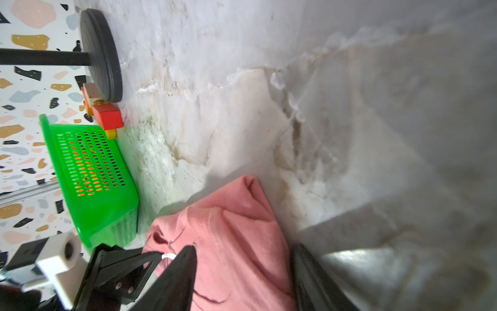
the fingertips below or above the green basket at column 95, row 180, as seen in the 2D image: below
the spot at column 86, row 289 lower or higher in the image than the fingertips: lower
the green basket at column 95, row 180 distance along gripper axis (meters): 0.20
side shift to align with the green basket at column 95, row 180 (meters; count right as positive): -0.27
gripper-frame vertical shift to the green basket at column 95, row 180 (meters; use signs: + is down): 0.09
